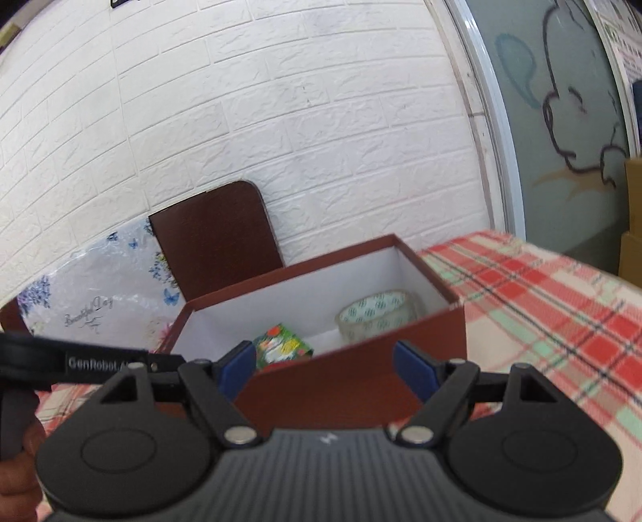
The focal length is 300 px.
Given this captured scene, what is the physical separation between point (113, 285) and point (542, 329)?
68.0 centimetres

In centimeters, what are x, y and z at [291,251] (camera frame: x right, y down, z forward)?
(-6.8, -4.9, 54.8)

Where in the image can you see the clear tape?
[375,315]

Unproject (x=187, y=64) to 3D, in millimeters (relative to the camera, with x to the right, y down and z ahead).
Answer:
(-262, -394, 400)

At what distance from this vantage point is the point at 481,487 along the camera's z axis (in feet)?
0.123

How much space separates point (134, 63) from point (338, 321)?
0.603 m

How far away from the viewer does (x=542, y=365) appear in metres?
0.218

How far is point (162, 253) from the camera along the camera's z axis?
47.9cm

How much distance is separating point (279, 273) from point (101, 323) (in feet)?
1.446

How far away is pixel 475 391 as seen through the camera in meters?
0.083

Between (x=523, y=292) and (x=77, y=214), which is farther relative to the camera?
(x=77, y=214)

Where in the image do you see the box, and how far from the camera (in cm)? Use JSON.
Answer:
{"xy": [353, 374], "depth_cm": 20.0}

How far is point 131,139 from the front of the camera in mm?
421

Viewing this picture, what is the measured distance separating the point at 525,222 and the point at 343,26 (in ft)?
1.970

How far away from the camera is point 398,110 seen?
0.504 meters

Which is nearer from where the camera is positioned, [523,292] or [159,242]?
[523,292]

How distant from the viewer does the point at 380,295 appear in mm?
351

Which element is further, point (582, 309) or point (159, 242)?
point (159, 242)

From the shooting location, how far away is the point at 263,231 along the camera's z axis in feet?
1.658
